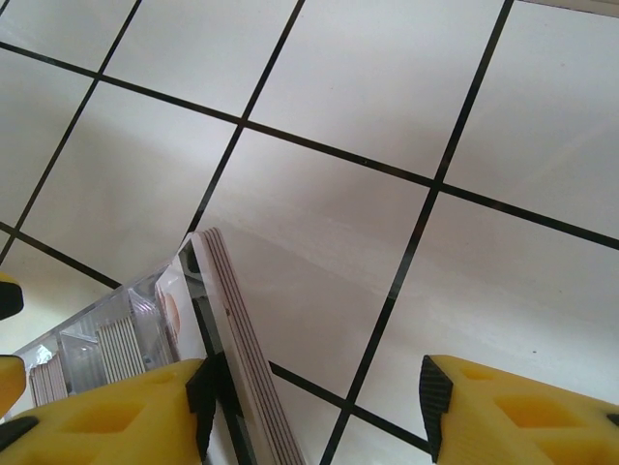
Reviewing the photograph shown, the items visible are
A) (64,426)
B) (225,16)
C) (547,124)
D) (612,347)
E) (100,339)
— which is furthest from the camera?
(225,16)

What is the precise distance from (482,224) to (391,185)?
41 mm

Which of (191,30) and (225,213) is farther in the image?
(191,30)

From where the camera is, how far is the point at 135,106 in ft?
0.692

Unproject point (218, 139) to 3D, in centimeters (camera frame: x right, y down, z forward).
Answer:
(-4.6, -4.9, 19.5)

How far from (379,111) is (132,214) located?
0.134 m

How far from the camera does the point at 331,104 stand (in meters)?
0.186

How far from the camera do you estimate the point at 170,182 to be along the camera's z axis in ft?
0.641

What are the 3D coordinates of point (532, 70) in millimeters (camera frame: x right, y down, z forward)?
(99, -74, 168)

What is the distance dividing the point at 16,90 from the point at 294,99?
179mm

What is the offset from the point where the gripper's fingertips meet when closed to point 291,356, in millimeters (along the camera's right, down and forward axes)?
(-10, 17, 71)

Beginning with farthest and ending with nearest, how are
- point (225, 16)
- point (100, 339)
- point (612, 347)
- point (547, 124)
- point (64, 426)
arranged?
point (225, 16)
point (547, 124)
point (612, 347)
point (100, 339)
point (64, 426)

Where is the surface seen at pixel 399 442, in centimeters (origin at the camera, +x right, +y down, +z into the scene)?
(3.5, 8.0, 14.8)

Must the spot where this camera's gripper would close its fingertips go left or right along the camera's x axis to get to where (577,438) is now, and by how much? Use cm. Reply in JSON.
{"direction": "right", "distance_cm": 3.8}

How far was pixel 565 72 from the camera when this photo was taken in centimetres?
16.5

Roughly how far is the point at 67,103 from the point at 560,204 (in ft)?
0.859

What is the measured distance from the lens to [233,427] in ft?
0.295

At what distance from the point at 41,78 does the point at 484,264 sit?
0.269 m

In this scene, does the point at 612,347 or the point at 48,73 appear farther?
the point at 48,73

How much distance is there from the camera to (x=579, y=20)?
0.168m

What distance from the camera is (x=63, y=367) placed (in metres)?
0.124

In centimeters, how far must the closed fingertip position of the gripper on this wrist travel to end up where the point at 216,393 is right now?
2.6

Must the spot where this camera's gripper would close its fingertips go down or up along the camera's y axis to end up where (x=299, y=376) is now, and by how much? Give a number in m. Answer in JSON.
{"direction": "down", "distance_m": 0.025}

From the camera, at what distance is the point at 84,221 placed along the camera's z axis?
0.201 m

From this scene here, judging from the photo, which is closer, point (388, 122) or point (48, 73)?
point (388, 122)

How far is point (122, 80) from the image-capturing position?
0.711 feet

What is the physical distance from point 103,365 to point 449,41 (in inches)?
7.68
